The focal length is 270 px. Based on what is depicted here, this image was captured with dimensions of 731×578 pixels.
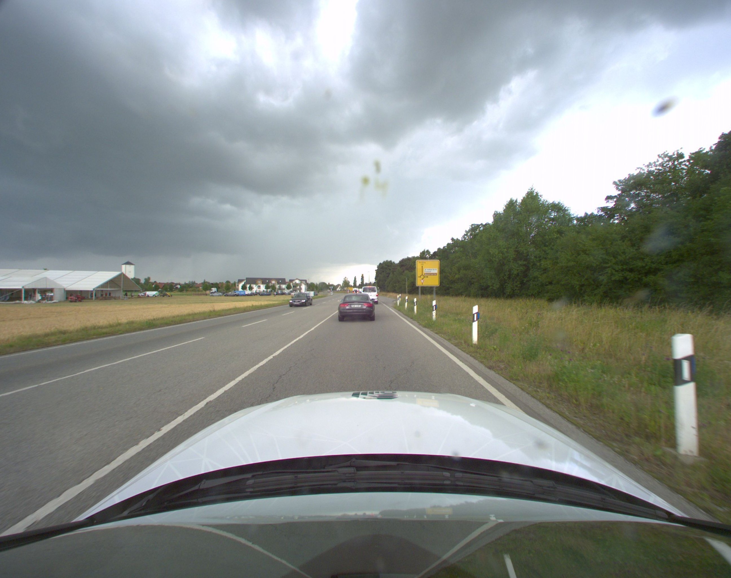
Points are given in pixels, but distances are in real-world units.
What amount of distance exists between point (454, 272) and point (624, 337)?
1275 inches

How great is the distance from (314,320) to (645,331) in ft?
41.5

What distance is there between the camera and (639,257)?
1337cm

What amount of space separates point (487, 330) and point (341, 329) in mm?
5217

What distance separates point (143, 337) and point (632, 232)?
23808mm

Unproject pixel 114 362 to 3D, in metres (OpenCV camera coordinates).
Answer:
(-5.93, 1.71, 6.33)

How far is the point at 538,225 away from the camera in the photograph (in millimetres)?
23231

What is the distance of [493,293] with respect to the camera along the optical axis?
2918 centimetres

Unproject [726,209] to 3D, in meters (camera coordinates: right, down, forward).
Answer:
(13.05, -2.83, 10.03)

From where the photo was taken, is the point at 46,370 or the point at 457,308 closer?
the point at 46,370

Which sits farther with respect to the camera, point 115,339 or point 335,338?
point 115,339

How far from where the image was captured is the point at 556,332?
8.57 metres

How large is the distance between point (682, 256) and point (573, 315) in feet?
20.3

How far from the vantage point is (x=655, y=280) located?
1229 centimetres

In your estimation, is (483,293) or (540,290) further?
(483,293)

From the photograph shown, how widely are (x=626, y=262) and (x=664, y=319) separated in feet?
24.3

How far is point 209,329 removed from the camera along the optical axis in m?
11.7

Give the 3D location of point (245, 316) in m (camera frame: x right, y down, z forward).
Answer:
(-8.25, 1.91, 18.07)

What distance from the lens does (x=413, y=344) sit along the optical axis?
7438 millimetres

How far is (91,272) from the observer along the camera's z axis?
7712cm

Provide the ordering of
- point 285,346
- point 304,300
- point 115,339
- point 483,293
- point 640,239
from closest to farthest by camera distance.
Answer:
1. point 285,346
2. point 115,339
3. point 640,239
4. point 304,300
5. point 483,293

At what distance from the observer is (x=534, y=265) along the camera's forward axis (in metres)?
23.7

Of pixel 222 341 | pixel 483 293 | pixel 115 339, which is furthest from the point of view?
pixel 483 293
